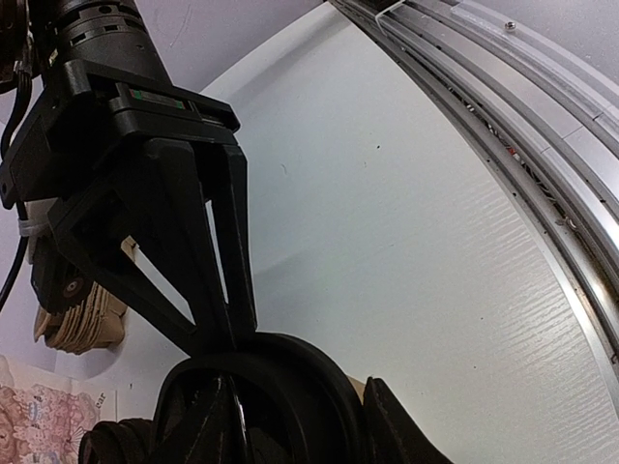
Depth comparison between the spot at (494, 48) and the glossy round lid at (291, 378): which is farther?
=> The spot at (494, 48).
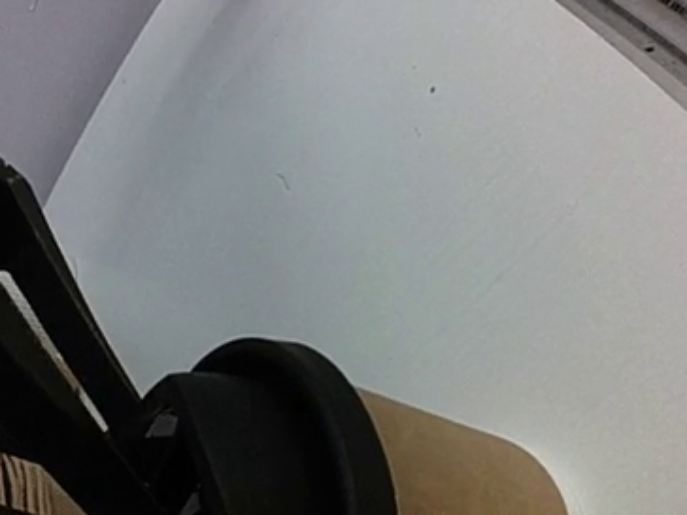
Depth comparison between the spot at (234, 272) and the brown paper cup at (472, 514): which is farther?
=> The spot at (234, 272).
